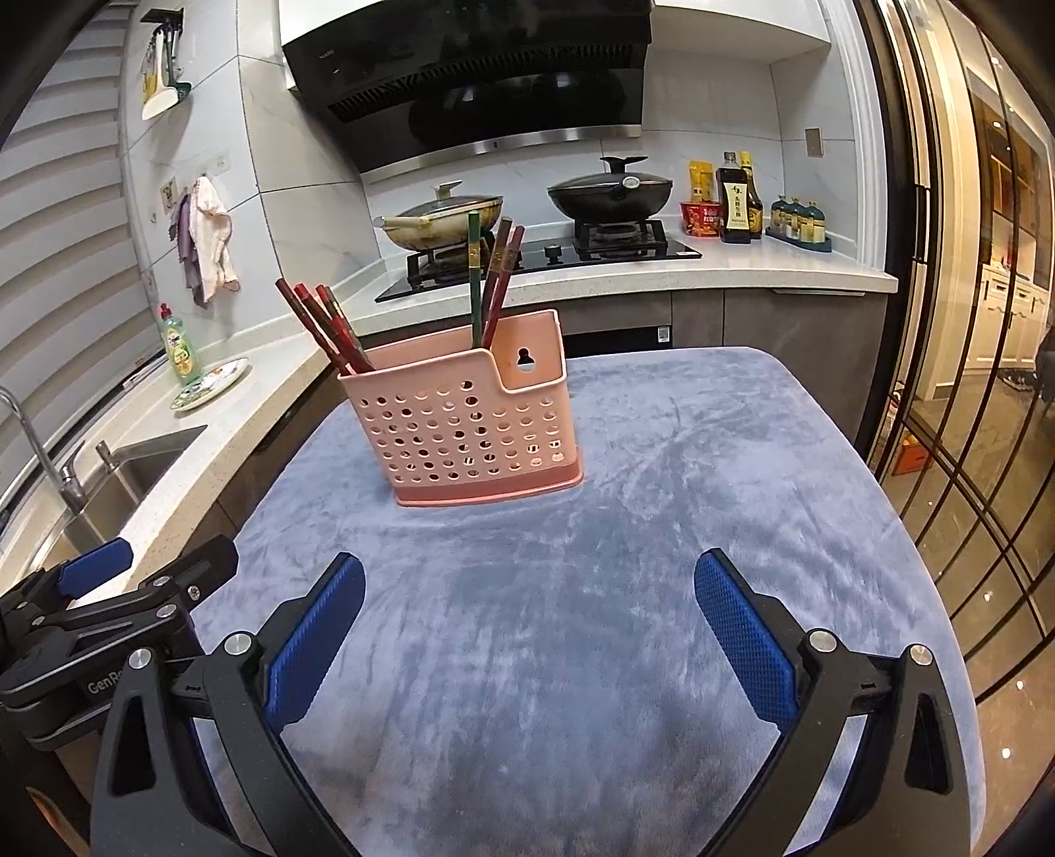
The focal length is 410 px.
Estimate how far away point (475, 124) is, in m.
0.916
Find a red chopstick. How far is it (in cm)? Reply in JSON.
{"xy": [492, 310], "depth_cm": 31.3}
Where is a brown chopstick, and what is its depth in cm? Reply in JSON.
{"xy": [302, 314], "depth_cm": 28.7}
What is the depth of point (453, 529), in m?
0.348
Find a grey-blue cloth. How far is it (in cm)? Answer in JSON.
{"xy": [529, 685], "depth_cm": 22.4}
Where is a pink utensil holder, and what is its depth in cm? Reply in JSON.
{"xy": [463, 424], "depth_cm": 32.7}
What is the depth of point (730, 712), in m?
0.178
